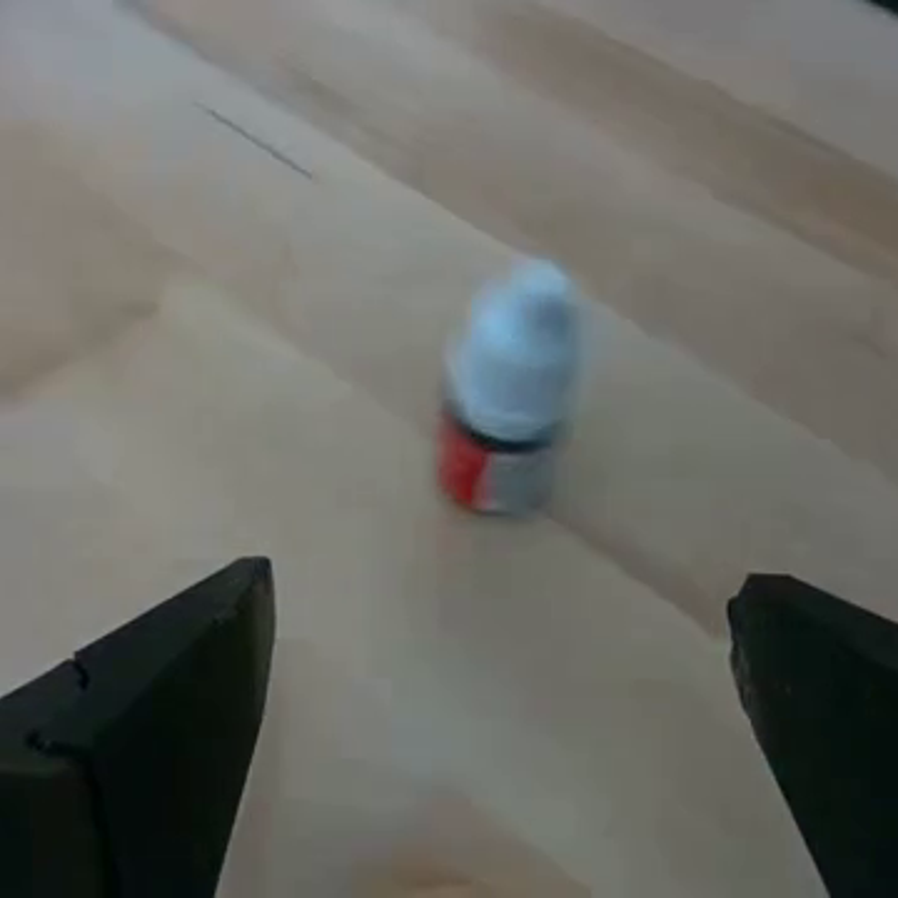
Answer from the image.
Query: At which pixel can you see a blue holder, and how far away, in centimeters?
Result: Blue holder not found
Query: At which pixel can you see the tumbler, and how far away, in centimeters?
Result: Not in frame
